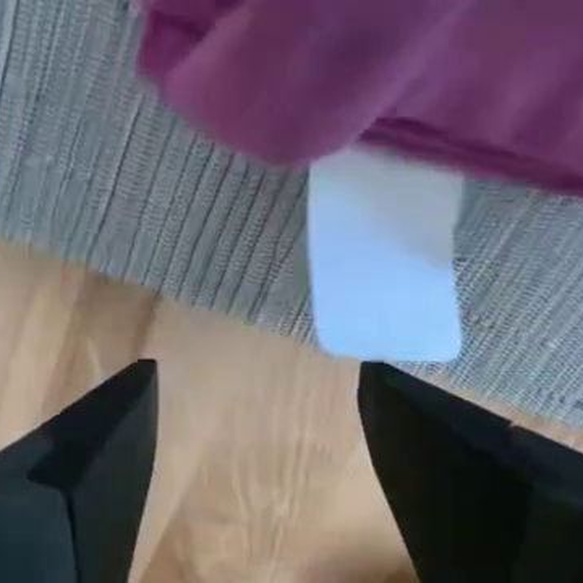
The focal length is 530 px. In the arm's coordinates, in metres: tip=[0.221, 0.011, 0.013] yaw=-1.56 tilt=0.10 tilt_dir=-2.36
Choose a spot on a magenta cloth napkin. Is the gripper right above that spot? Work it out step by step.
Magenta cloth napkin: at (556, 94)
Spot straight below the gripper: (255, 340)
Gap right in the image ≈ 0.058 m
Gap up in the image ≈ 0.056 m
Image right, in the arm's axes = (cos(yaw), sin(yaw)) = (cos(-1.56), sin(-1.56)) = (0.011, -1.000)
Image up, in the arm's axes = (-sin(yaw), cos(yaw)) = (1.000, 0.011)
Move = gap right · image right + gap up · image up = 0.058 · (0.011, -1.000) + 0.056 · (1.000, 0.011) = (0.057, -0.057) m
Target = tip + move = (0.221, 0.011) + (0.057, -0.057) = (0.278, -0.046) m
Length of the move = √(0.057² + (-0.057)²) = 0.081 m
Lined up (within 0.02 m)? 0.081 ≥ 0.02, so no
